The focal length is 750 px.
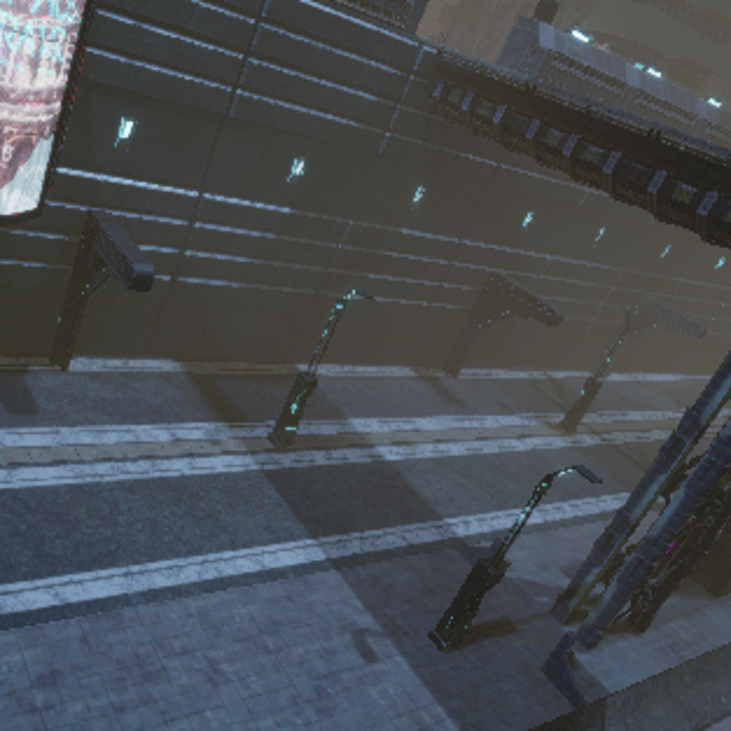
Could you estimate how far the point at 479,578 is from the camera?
57.0 ft

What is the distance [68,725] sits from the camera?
12.3 meters

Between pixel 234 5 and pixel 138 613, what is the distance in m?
15.3

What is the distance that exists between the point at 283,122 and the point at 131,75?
5100mm

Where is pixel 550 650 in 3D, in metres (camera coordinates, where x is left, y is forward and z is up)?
(-4.37, 20.00, -7.07)

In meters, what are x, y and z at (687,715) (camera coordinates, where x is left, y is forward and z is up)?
(-8.18, 21.74, -9.16)

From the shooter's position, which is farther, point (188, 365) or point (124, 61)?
point (188, 365)

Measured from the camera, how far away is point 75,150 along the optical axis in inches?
739

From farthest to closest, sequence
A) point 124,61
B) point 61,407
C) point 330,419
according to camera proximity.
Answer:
point 330,419 → point 61,407 → point 124,61

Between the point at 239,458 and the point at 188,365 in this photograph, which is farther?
the point at 188,365

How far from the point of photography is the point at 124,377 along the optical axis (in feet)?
73.7

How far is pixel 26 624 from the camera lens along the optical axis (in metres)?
13.5

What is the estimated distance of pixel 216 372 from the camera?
2521 centimetres

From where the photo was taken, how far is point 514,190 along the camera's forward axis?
99.8 ft

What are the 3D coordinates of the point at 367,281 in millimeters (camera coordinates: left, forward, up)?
(128, 28190, 3183)

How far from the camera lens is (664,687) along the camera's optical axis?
21.5 metres

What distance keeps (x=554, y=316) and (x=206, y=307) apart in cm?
1368

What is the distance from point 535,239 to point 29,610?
2589 cm

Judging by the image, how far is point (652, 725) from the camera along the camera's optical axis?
67.6ft

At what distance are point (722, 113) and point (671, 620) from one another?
82.1 ft

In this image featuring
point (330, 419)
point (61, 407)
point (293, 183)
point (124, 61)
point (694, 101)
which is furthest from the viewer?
point (694, 101)

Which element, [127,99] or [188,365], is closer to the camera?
[127,99]

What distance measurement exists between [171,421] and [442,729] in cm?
1071
